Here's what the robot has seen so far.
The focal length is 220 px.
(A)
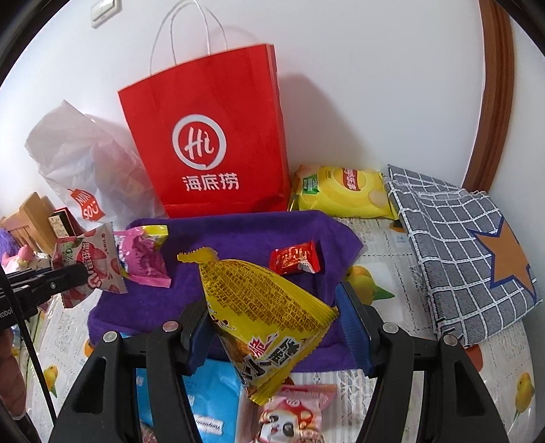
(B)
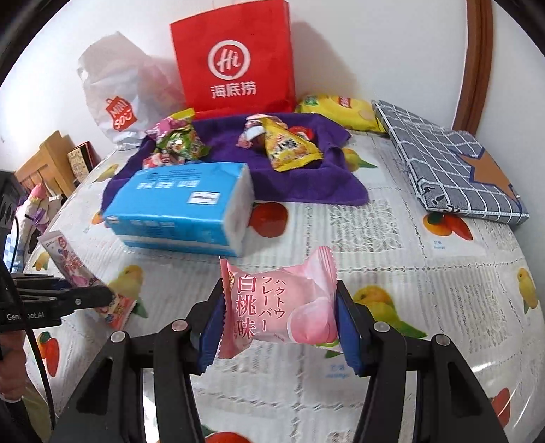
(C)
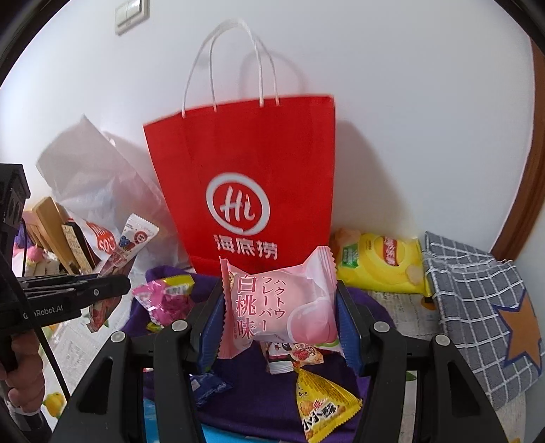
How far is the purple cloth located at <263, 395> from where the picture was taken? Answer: About 198 millimeters
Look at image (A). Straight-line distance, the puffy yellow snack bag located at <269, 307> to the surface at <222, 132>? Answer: About 239 millimeters
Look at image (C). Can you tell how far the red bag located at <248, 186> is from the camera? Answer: About 240 millimeters
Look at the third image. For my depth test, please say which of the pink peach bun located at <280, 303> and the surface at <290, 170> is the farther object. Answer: The surface at <290, 170>
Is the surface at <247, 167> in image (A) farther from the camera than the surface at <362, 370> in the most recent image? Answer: Yep
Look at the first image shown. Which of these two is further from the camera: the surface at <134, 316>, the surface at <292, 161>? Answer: The surface at <292, 161>
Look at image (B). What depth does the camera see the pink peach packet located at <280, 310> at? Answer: About 91 millimeters
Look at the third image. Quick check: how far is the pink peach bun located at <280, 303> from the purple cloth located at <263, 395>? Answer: About 199 millimeters
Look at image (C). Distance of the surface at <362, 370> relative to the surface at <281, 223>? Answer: About 206 millimeters
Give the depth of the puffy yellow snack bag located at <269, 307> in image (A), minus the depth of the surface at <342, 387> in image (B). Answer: -27 millimeters
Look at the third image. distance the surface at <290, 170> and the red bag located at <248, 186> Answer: About 52 millimeters
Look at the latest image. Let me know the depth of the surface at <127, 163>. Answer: About 295 millimeters
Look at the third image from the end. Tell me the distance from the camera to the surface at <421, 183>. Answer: About 364 millimeters
